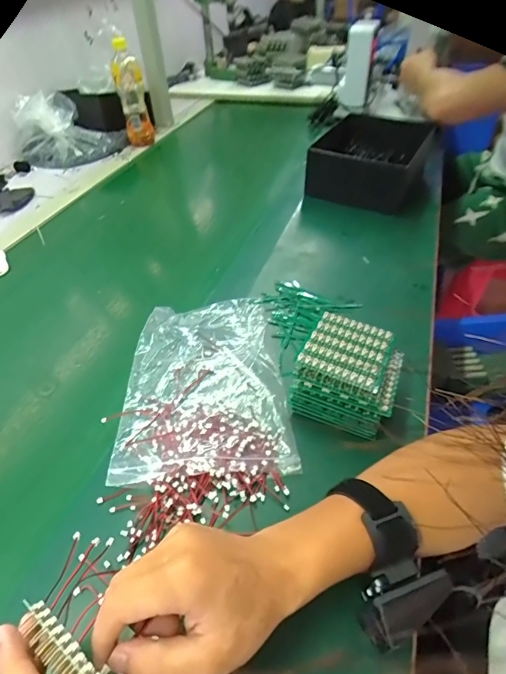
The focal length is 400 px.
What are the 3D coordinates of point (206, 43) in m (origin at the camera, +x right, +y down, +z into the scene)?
(-0.173, -1.097, 1.482)

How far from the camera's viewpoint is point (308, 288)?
56.9cm

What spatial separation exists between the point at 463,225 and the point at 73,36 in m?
1.215

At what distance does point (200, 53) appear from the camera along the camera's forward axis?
1.526 metres

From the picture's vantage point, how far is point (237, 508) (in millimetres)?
355

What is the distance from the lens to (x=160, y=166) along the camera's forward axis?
3.662 ft

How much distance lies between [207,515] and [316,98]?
3.971 feet

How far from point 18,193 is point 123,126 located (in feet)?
1.160

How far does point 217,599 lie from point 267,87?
4.765 feet

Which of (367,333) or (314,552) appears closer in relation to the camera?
(314,552)

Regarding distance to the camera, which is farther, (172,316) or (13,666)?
(172,316)

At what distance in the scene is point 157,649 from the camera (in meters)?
0.212

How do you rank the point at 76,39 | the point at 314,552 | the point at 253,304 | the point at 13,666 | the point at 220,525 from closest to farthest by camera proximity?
the point at 13,666, the point at 314,552, the point at 220,525, the point at 253,304, the point at 76,39

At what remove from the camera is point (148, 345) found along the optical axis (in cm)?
48.4

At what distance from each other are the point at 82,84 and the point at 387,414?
1159mm

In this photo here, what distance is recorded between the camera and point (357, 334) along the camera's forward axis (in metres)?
0.410

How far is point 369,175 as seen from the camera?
28.15 inches

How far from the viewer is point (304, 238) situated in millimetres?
675

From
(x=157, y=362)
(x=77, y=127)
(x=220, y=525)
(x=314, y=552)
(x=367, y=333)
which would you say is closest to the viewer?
(x=314, y=552)

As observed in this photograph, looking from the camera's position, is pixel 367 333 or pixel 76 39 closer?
pixel 367 333

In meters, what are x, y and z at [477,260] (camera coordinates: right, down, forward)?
(0.692, -0.234, 1.222)

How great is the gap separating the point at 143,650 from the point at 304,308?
1.325 feet

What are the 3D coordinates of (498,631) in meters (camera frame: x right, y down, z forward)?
(0.254, 0.306, 0.411)
